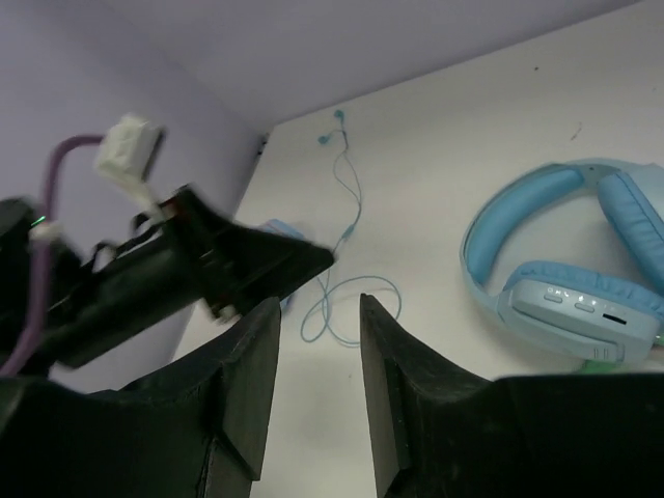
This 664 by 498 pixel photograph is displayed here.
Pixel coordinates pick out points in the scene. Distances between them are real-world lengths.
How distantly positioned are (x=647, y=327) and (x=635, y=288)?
2.6cm

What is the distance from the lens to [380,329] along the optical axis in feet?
0.35

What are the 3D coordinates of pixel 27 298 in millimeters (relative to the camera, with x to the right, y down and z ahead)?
(-185, 28, 245)

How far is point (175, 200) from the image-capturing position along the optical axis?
256mm

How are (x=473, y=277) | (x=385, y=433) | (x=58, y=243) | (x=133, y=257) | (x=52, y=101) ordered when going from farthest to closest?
(x=52, y=101) → (x=473, y=277) → (x=133, y=257) → (x=58, y=243) → (x=385, y=433)

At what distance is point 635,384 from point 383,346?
0.211 ft

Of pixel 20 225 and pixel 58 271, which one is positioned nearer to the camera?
pixel 20 225

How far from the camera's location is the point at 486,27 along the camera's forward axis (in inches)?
23.09

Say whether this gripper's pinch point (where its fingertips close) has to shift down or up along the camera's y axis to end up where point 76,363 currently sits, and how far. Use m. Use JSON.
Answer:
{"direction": "down", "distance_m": 0.058}

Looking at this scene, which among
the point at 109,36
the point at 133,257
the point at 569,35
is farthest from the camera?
the point at 109,36

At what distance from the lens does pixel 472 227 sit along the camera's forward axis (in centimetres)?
42.9

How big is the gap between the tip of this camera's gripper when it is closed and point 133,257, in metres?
0.19

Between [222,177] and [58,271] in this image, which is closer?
[58,271]

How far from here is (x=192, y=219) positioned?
0.26m

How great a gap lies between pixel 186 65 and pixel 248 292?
0.77 meters

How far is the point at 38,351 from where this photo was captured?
0.27 meters

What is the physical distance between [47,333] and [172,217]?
116 mm

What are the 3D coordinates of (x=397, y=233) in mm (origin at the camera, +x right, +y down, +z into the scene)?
(87, -25, 559)

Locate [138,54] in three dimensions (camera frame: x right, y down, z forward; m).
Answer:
(-0.387, -0.392, 0.804)

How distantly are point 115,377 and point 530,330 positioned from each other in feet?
2.44

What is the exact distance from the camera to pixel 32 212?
0.774 ft

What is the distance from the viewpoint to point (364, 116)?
0.74m

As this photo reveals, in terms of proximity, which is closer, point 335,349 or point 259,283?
point 259,283

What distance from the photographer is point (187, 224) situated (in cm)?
26.1

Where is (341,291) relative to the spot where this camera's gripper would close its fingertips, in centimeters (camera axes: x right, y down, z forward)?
(1.6, 3.5, 42.5)

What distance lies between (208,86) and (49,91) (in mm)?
313

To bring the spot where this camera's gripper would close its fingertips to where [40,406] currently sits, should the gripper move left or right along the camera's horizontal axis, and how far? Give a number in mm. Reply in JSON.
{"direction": "left", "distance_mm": 19}
